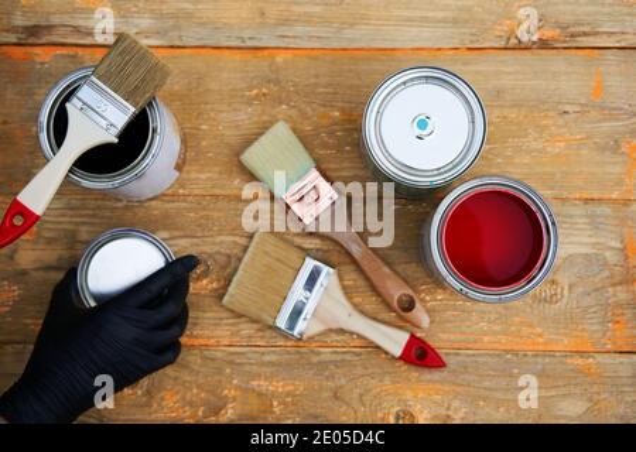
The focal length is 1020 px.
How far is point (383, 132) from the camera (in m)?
0.874
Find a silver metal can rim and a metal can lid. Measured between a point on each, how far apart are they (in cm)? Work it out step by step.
Silver metal can rim: at (451, 274), depth ~ 86.4 cm
Metal can lid: at (424, 126), depth ~ 87.2 cm
Difference across the image ~ 12.8 cm
Depth difference = 87.2 - 86.4 = 0.8 cm
Distance = sqrt(difference across the image**2 + depth difference**2) = sqrt(12.8**2 + 0.8**2) = 12.8 cm
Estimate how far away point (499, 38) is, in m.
0.979
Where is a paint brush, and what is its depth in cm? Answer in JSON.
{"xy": [310, 301], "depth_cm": 94.7}
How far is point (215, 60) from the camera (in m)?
0.975
